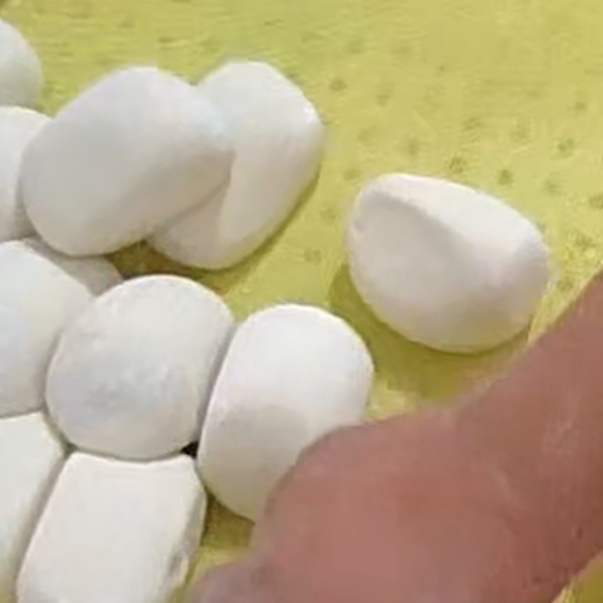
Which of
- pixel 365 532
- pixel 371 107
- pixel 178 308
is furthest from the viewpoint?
pixel 371 107

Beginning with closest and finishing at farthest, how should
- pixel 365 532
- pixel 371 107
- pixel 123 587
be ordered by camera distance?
pixel 365 532 < pixel 123 587 < pixel 371 107

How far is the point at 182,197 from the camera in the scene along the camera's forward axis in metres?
0.503

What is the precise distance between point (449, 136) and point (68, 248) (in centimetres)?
16.7

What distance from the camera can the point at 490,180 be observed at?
556mm

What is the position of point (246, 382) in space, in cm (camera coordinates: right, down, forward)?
(-1.9, 2.8, 47.2)

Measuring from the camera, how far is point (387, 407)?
511 mm

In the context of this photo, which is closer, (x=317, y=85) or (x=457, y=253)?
(x=457, y=253)

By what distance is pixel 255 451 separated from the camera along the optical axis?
467 millimetres

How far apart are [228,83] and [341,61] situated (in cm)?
7.4

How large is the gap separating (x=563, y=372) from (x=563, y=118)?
240 millimetres

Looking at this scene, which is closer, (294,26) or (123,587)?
(123,587)

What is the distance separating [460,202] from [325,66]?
114mm

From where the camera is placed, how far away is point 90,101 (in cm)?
49.7

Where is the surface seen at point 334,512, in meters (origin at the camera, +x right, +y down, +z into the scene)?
(0.009, 0.059, 0.372)

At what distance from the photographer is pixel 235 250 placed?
20.71 inches

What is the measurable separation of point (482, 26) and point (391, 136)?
6.5 cm

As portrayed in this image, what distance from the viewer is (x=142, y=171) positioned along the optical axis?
488 mm

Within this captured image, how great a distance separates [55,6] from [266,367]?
22.1cm

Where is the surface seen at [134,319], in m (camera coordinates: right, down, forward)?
(-0.059, 0.007, 0.490)

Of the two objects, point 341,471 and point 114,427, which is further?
point 114,427

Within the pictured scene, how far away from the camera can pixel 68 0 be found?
611 mm

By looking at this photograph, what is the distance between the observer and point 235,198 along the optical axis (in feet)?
1.677
